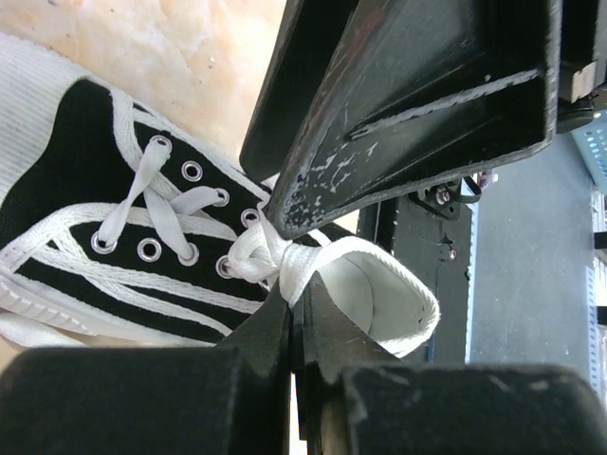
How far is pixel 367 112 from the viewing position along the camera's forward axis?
4.27 inches

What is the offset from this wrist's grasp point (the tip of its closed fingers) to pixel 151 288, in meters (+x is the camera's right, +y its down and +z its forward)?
(-0.056, 0.003, 0.003)

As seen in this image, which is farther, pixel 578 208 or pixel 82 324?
pixel 578 208

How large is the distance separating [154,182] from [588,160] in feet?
2.466

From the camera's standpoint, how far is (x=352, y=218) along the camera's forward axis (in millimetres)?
304

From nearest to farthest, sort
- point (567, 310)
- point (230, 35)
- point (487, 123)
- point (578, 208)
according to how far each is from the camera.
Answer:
point (487, 123)
point (230, 35)
point (567, 310)
point (578, 208)

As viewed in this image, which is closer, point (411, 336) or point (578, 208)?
point (411, 336)

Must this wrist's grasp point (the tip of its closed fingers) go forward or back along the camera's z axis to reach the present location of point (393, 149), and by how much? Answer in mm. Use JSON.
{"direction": "back", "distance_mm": 30}

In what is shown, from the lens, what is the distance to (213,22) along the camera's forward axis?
245 millimetres

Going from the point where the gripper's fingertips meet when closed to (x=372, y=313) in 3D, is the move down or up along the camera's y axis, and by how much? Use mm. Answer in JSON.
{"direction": "down", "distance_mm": 28}

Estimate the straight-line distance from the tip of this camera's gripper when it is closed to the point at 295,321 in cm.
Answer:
4.9

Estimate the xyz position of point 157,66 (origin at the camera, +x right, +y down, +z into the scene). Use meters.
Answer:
(-0.078, -0.086, 0.218)

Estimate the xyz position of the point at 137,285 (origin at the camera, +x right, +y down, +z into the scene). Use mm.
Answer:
(-62, 22, 151)

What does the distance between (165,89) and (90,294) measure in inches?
4.81

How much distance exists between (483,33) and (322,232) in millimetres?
102

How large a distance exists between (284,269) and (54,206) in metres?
0.084

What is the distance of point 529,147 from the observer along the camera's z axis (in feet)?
0.365

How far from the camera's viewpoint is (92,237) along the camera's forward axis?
0.476ft

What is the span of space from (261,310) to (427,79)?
7.4 centimetres

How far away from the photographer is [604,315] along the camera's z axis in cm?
63.0

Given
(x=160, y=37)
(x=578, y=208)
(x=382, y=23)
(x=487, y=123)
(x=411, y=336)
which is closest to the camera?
(x=382, y=23)

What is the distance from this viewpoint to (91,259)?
14.4 centimetres

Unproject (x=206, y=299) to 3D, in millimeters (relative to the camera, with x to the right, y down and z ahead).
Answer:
(-37, 28, 157)

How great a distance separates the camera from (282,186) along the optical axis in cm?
11.5

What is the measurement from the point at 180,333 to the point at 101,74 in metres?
0.132

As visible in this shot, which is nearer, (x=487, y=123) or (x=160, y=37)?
(x=487, y=123)

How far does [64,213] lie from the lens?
140 mm
